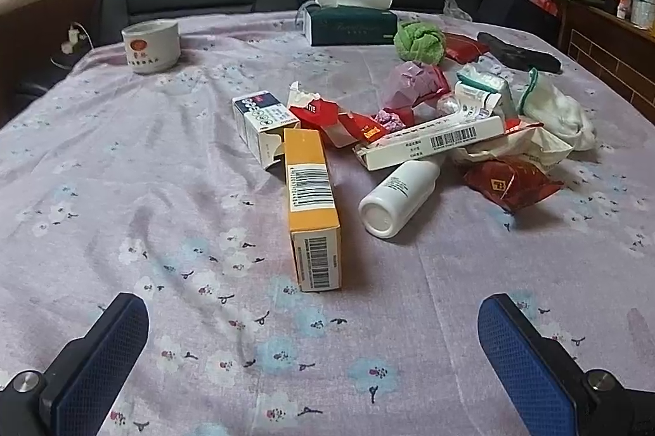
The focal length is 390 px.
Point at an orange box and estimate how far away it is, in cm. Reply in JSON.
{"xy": [311, 212], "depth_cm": 19.3}
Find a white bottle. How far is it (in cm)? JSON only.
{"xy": [399, 194], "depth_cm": 23.7}
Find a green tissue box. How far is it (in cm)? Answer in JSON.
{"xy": [350, 24], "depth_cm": 58.7}
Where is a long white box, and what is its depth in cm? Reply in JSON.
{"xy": [434, 141], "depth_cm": 27.3}
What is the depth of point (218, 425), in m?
0.143
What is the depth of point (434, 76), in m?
0.339
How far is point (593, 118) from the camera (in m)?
0.416
